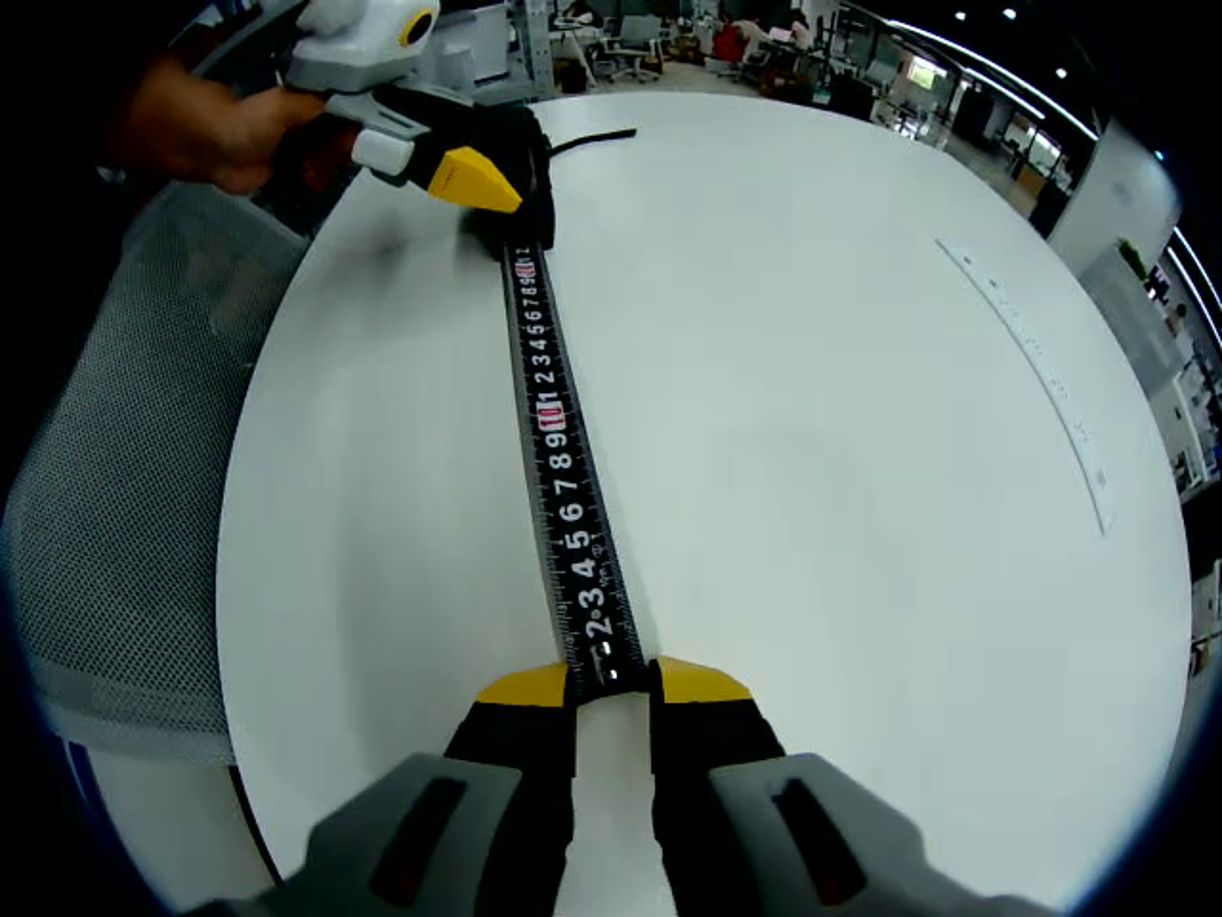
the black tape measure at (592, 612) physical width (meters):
0.023
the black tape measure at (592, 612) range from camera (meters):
0.115
